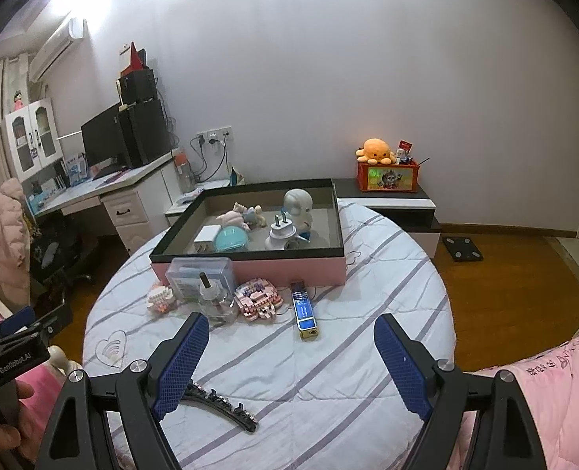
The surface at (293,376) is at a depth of 20.7 cm.
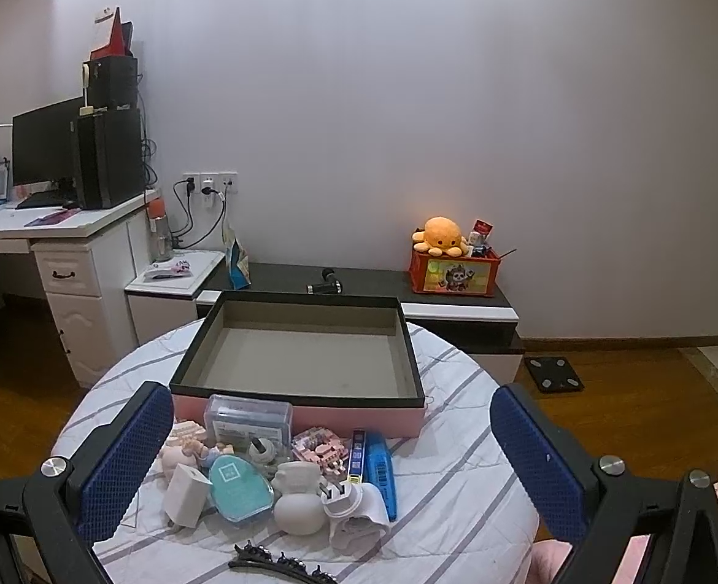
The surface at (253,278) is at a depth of 144.0 cm.
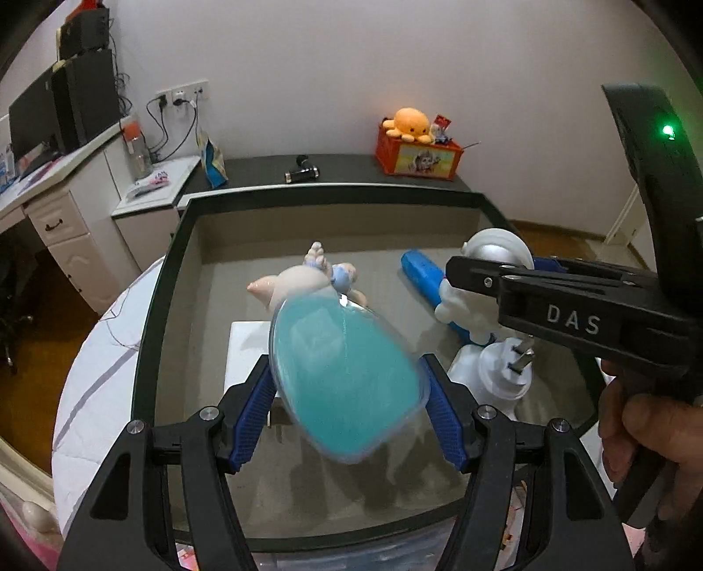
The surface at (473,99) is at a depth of 93.0 cm.
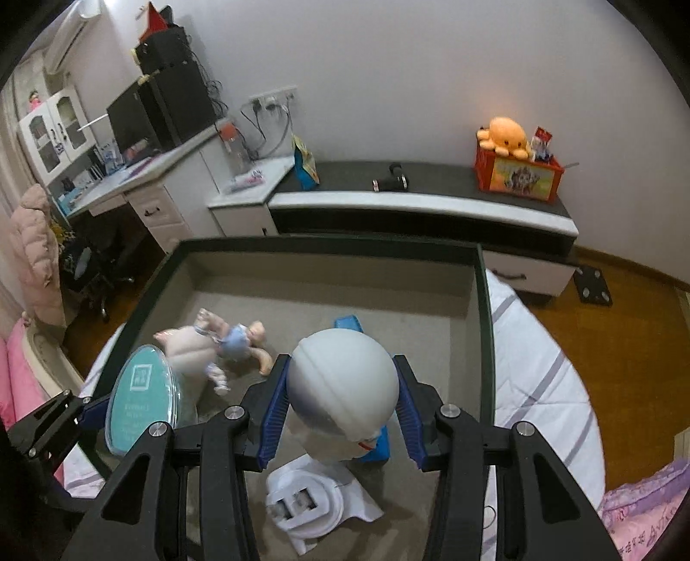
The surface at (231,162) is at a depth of 106.2 cm.
